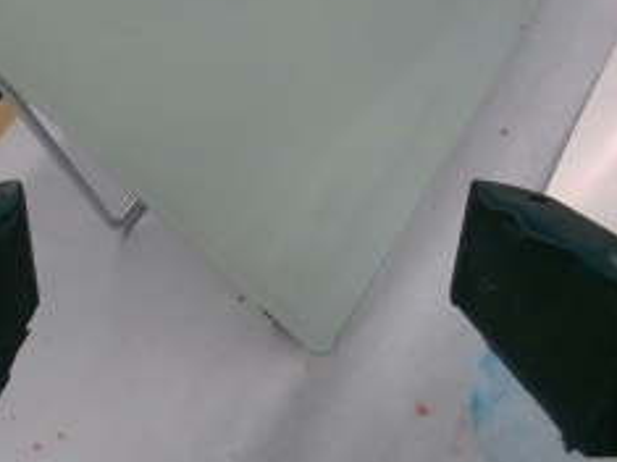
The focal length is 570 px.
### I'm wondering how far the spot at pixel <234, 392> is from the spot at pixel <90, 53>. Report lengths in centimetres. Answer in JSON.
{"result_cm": 12.7}

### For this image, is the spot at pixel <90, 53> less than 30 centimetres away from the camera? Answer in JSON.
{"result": true}

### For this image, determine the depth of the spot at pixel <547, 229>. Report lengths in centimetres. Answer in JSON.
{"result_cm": 8.8}

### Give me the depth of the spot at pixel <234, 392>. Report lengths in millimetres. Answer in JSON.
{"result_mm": 208}

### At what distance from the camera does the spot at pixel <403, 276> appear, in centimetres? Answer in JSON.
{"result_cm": 21.5}

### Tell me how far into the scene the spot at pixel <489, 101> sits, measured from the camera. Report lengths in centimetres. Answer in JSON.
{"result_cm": 25.0}

